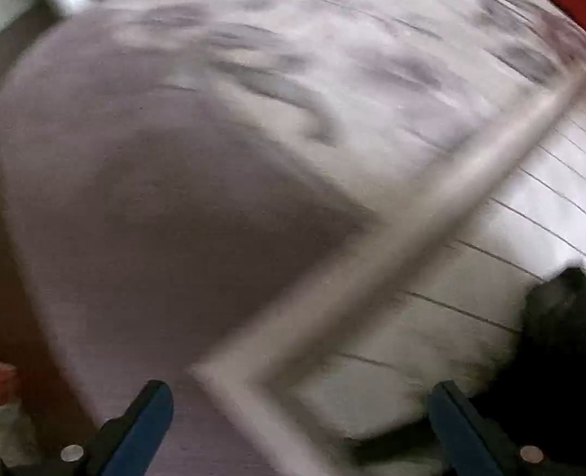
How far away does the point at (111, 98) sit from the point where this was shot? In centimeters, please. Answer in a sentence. The camera is separated from the point at (111, 98) by 30.8 centimeters.
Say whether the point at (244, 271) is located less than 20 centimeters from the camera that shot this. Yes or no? no
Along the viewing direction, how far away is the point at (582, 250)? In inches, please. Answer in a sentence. In camera coordinates, the point at (582, 250) has a depth of 11.1 inches.
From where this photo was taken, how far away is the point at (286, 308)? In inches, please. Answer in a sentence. Looking through the camera, the point at (286, 308) is about 9.5 inches away.
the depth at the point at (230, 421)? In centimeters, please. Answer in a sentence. The range from the camera to the point at (230, 421) is 20.8 centimeters.
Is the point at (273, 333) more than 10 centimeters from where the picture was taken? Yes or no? yes
